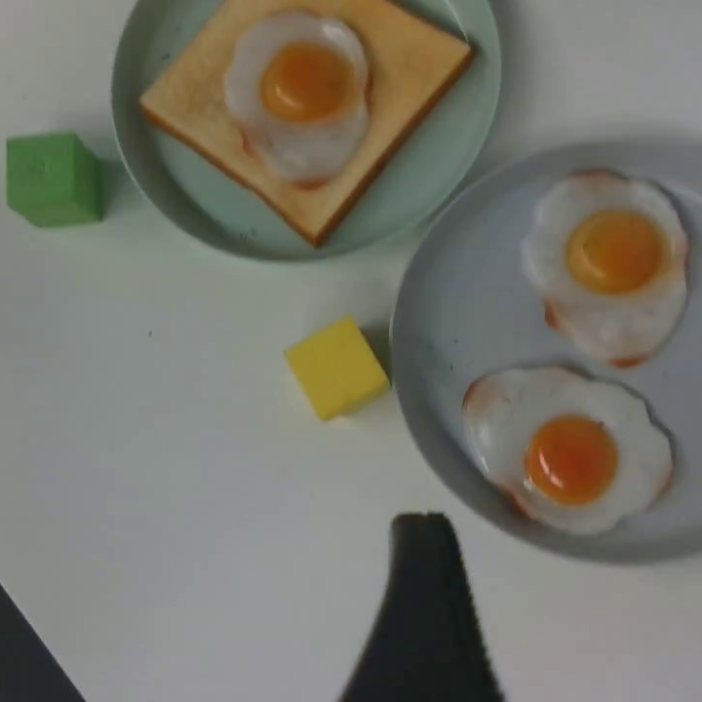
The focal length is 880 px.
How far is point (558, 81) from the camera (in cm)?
42.9
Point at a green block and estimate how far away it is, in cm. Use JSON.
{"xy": [53, 164], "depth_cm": 42.6}
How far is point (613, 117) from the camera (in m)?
0.42
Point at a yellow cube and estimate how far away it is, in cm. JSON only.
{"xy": [334, 364], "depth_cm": 38.9}
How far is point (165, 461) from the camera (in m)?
0.43
